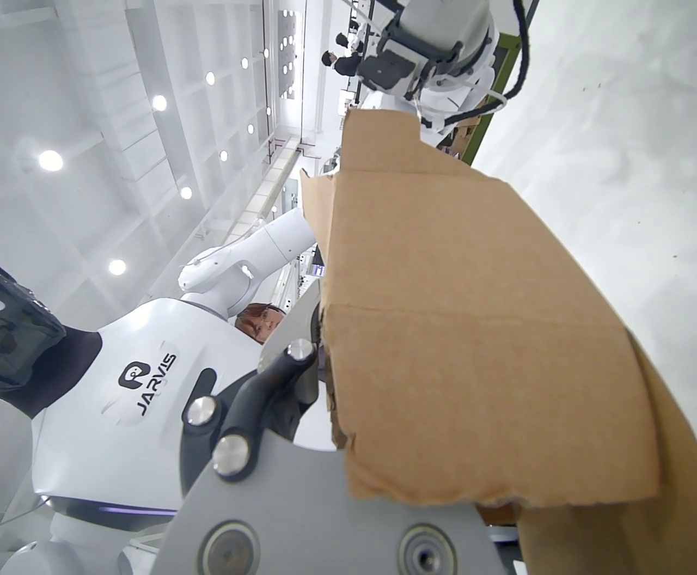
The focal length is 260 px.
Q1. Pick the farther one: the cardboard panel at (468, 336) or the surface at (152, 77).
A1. The more distant is the surface at (152, 77).

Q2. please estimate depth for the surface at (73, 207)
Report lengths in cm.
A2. Depth: 337.7 cm.

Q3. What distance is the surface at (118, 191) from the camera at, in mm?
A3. Maybe 3933 mm.

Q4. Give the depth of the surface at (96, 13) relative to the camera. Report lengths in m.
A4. It's 2.924 m away.

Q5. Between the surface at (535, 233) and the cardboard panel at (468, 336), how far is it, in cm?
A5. About 5.4 cm.

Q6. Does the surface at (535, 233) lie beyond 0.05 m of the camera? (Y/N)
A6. Y.

